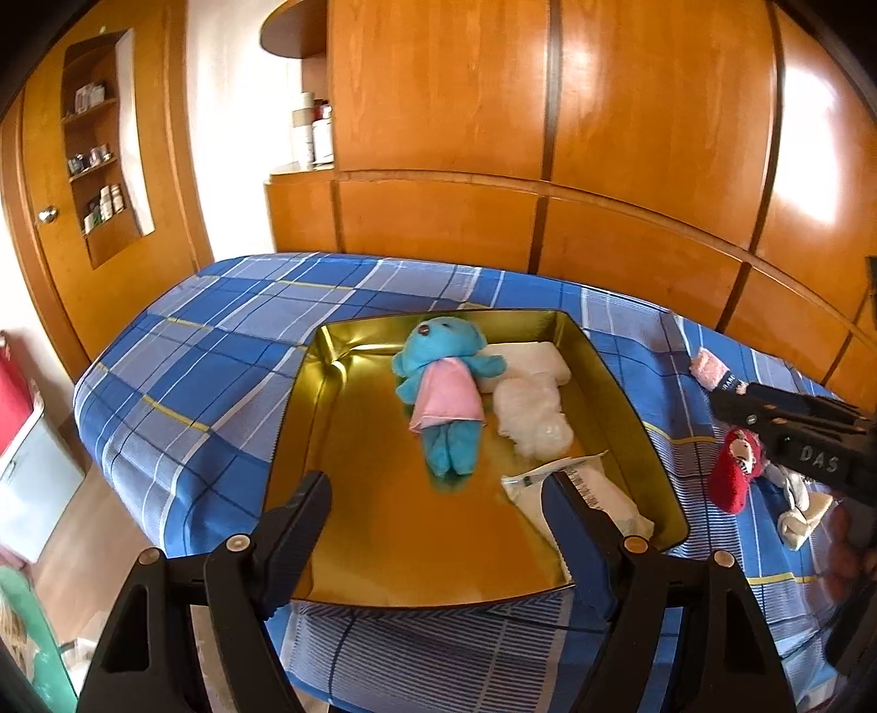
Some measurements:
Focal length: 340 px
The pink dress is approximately 2 inches in width.
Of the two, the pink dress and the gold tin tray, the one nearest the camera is the gold tin tray.
